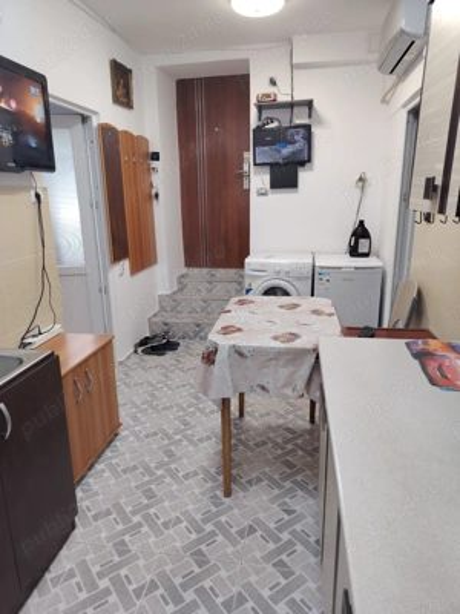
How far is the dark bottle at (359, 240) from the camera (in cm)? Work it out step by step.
Edge pixels: (360, 219), (360, 257)
Actual size ≈ 34.5 cm
Size in pixels = 257 - 219 = 38 px
Focal length ≈ 430 px
Depth = focal length * actual size / size in pixels = 430 * 34.5 / 38 = 390.4 cm
